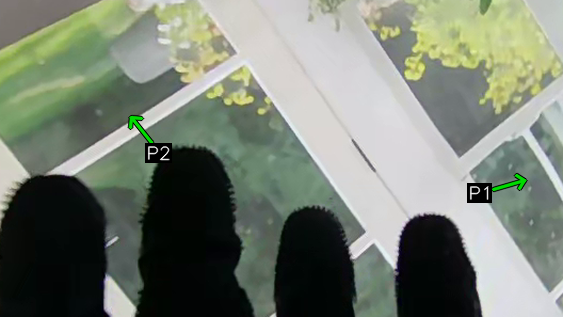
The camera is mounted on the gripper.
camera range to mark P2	18.1 inches.
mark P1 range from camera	22.8 inches.
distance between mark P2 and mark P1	15.1 inches.
